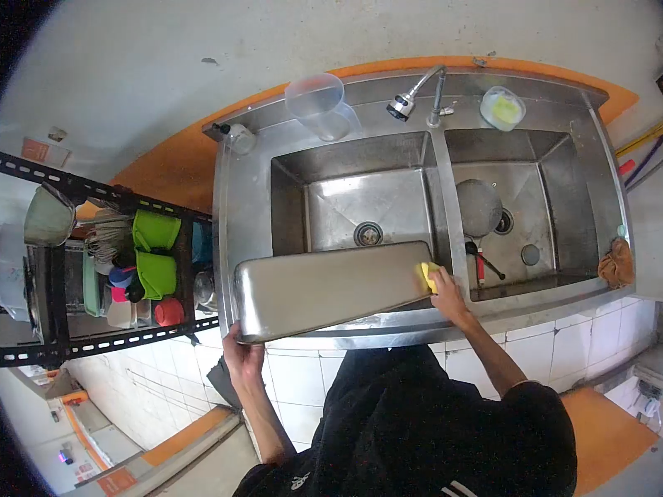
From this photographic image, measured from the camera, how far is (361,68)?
550mm

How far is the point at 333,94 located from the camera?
64.2cm

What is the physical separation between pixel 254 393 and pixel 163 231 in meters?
0.594

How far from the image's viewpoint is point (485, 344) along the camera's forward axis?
0.438 meters

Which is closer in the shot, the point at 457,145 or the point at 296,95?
the point at 296,95

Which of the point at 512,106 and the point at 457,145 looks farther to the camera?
the point at 457,145

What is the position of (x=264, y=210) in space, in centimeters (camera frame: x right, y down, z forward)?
(-20.5, -11.5, 75.3)

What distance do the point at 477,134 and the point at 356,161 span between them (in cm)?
51.1

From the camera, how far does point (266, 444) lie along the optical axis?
332 mm

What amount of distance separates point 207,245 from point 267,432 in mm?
623

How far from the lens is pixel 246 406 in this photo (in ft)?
1.135

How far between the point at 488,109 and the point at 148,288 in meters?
1.132

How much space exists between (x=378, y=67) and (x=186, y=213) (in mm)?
731

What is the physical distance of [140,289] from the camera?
0.586 metres

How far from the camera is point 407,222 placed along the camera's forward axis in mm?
930

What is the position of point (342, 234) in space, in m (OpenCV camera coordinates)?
(0.045, -0.056, 1.010)

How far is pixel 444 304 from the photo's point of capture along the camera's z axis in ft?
1.748

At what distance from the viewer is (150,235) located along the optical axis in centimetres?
64.2

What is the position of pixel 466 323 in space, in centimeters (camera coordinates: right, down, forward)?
(29.6, 16.8, 49.0)

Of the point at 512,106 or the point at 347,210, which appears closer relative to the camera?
the point at 512,106

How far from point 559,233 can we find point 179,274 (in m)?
1.401
